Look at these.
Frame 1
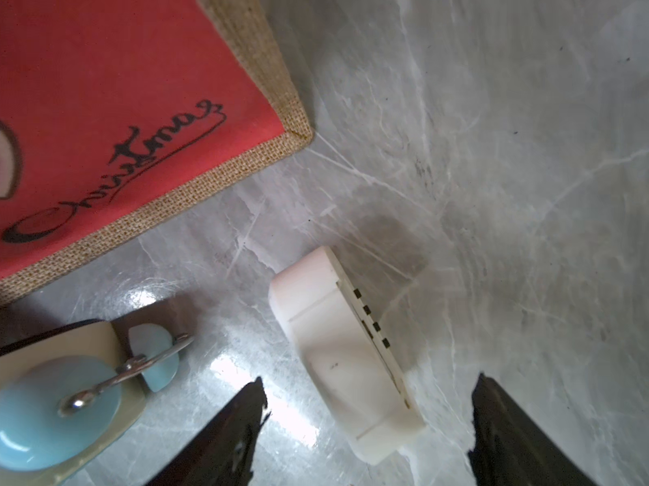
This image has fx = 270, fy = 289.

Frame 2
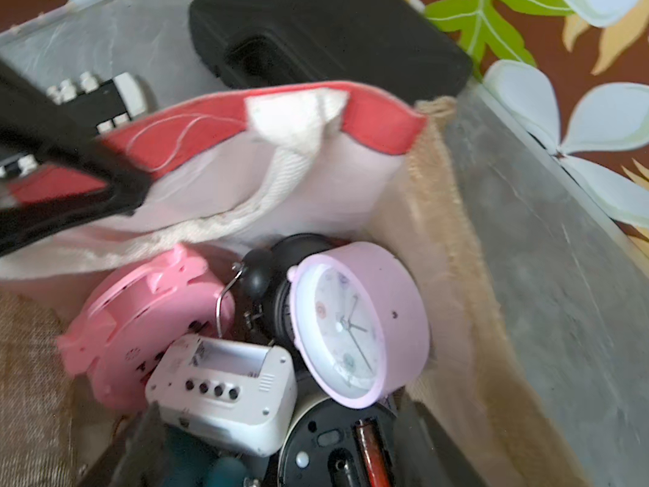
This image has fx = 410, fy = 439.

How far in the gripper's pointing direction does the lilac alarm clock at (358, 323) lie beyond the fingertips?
0.121 metres
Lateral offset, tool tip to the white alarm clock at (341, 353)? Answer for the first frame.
0.009 metres left
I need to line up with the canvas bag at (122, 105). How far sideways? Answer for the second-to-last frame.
0.080 metres left
